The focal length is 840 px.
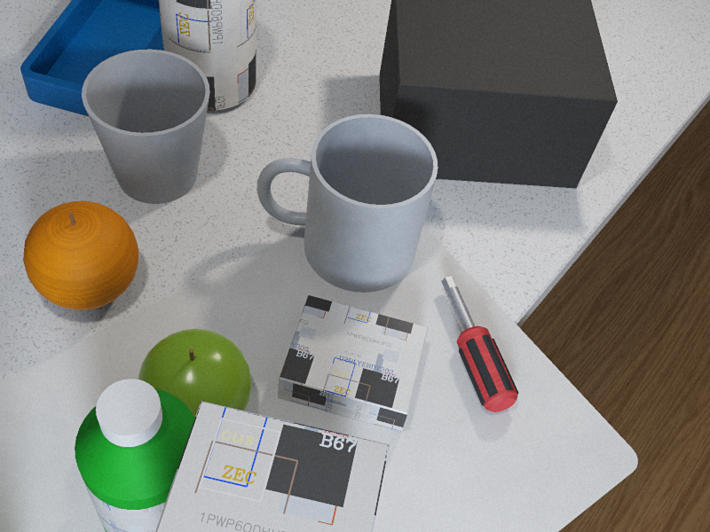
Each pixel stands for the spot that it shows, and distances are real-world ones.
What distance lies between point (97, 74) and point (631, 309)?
113.1 cm

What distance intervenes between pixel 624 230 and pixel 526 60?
1.032m

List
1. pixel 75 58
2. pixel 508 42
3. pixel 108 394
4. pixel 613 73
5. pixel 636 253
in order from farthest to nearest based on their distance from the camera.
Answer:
pixel 636 253, pixel 613 73, pixel 75 58, pixel 508 42, pixel 108 394

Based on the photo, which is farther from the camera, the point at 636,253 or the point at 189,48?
the point at 636,253

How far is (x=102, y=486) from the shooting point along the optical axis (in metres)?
0.417

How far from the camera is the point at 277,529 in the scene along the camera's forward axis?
0.337 metres

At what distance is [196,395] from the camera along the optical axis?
492 mm

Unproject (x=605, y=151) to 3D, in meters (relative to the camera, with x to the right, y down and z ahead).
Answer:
(0.218, -0.100, 0.730)

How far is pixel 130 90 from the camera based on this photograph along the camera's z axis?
634 millimetres

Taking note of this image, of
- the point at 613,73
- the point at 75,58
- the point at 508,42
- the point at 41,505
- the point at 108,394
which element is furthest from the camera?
the point at 613,73

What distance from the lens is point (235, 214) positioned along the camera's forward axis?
649 mm

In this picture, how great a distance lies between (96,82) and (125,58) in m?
0.029

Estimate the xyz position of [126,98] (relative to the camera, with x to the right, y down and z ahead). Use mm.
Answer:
(-173, -127, 636)

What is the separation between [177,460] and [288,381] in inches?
4.95

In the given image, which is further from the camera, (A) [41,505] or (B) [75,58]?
(B) [75,58]

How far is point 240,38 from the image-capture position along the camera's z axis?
65.6cm

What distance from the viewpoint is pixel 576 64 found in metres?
0.640

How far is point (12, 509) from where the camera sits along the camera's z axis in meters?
0.501

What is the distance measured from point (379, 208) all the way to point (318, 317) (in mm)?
87

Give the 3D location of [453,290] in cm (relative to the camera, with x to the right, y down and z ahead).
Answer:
(7.1, 1.8, 60.5)

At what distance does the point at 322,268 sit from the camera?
61.2cm

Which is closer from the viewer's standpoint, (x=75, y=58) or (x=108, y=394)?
(x=108, y=394)

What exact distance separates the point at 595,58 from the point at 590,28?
36 millimetres
